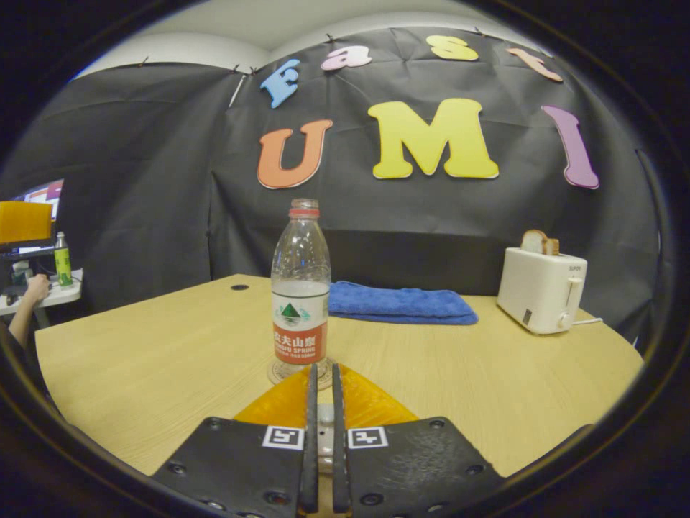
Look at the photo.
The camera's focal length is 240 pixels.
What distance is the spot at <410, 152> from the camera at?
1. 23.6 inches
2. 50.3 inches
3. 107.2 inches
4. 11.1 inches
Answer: 1
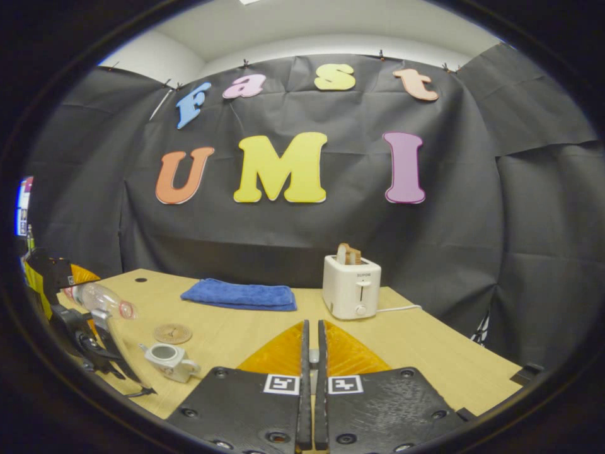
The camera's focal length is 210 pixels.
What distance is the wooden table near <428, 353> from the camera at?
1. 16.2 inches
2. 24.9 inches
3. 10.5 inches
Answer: 3
